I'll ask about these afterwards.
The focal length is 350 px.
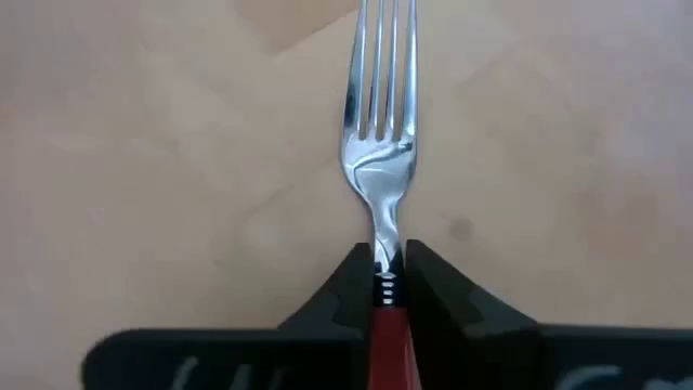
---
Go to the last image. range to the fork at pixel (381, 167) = 11.5 cm.
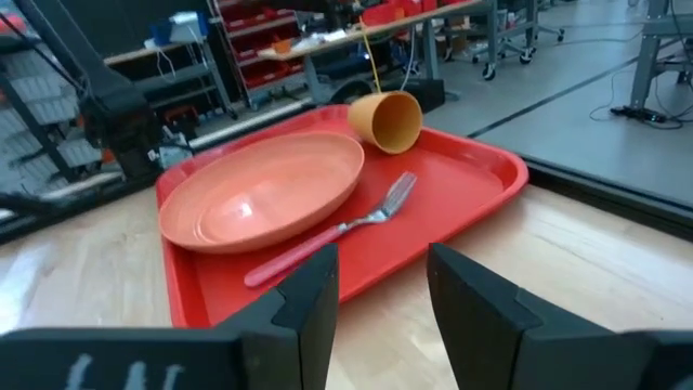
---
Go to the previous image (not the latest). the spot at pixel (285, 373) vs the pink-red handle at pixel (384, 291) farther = The pink-red handle at pixel (384, 291).
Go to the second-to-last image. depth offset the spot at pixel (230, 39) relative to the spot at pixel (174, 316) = 2.8 cm.
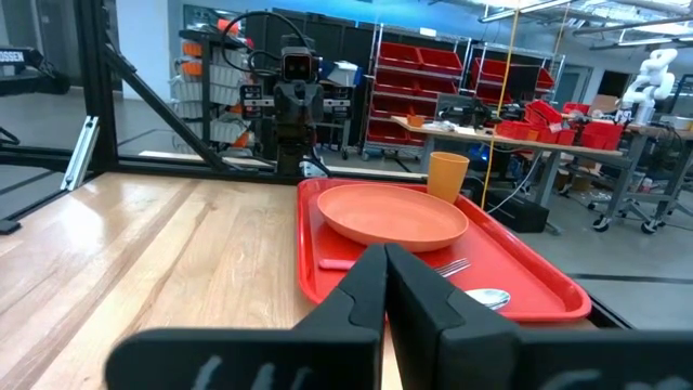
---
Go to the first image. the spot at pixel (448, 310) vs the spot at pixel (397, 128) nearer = The spot at pixel (448, 310).
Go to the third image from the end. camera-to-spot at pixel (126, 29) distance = 12.3 cm.
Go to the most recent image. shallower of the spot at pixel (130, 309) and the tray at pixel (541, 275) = The spot at pixel (130, 309).
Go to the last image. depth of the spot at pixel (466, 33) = 488.0 cm.
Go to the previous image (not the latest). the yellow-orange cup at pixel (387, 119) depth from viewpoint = 50.7 cm.
